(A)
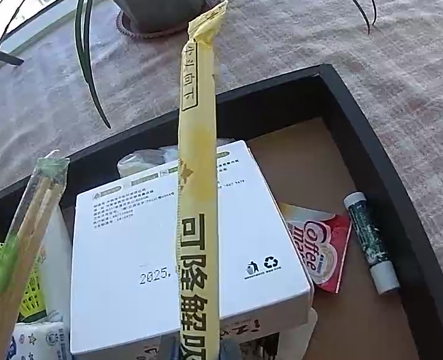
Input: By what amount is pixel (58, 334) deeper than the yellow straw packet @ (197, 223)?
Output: 8.1 centimeters
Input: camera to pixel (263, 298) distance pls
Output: 16.1 centimeters
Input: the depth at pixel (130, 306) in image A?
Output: 17.0 centimeters
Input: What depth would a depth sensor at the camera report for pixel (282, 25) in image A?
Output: 37.0 centimeters
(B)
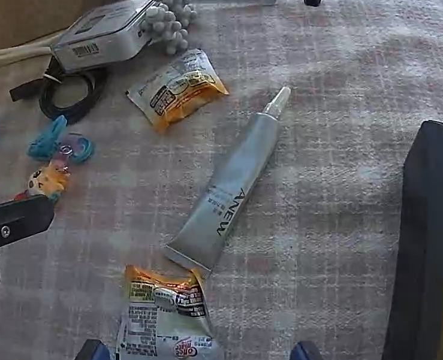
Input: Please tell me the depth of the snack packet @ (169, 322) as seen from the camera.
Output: 17.9 centimeters
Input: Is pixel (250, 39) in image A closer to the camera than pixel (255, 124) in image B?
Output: no
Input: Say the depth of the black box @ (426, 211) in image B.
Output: 14.4 centimeters
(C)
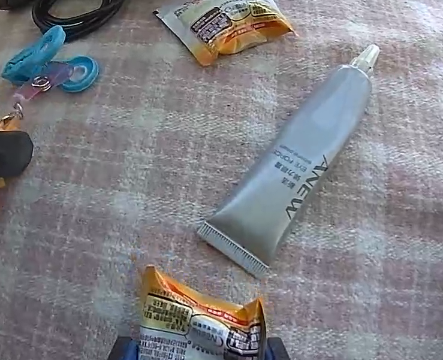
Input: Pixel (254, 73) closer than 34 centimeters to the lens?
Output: yes
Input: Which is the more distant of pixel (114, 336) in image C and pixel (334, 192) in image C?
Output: pixel (334, 192) in image C
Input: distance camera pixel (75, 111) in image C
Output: 16.2 centimeters
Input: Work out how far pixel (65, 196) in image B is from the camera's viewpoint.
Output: 23.5 centimeters
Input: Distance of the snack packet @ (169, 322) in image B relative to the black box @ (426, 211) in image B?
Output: 13.7 centimeters
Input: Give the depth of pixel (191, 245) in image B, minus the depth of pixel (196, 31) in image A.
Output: 5.7 centimeters
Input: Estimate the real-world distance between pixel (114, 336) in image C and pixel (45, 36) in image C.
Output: 13.7 centimeters
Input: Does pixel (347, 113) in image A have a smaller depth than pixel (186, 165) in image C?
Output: no
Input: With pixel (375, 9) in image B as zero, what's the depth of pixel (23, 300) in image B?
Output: -4.6 centimeters
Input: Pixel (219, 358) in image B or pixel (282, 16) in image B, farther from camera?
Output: pixel (282, 16) in image B
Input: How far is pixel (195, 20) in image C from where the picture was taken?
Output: 17.0 centimeters
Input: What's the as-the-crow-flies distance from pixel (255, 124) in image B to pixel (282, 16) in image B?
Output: 11.2 centimeters
